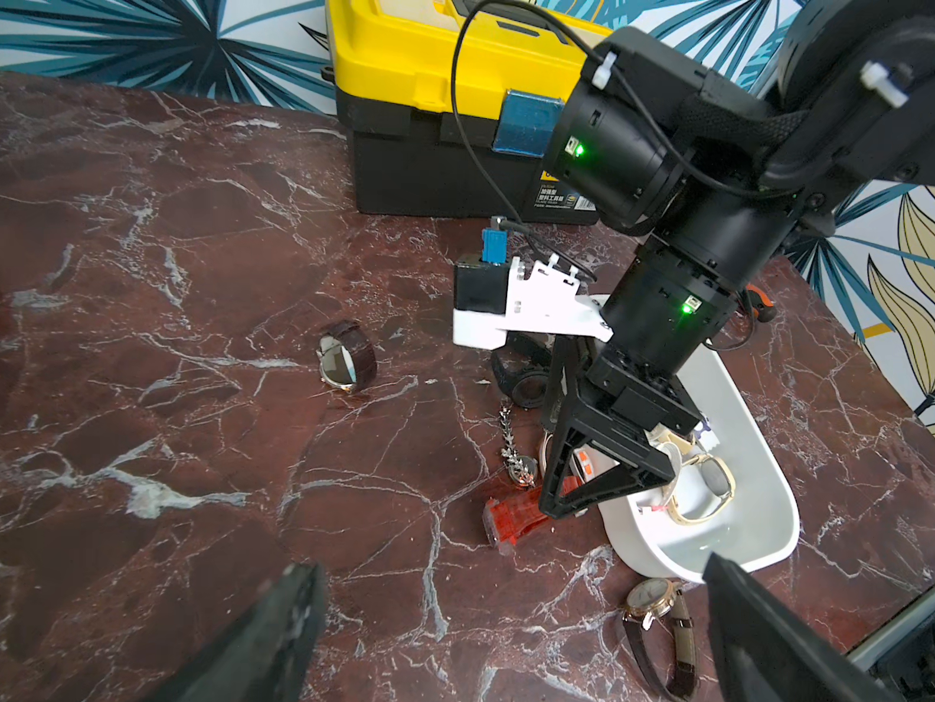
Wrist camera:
- fingertip closer (the white storage box located at (763, 455) or the translucent red watch located at (515, 519)): the translucent red watch
- fingertip approach offset of the brown strap located at (651, 605): 116 mm
- L/R offset from the jaws to the brown strap located at (651, 605): right: 100 mm
- wrist frame vert delta from the tool axis to the brown strap located at (651, 605): down: 194 mm
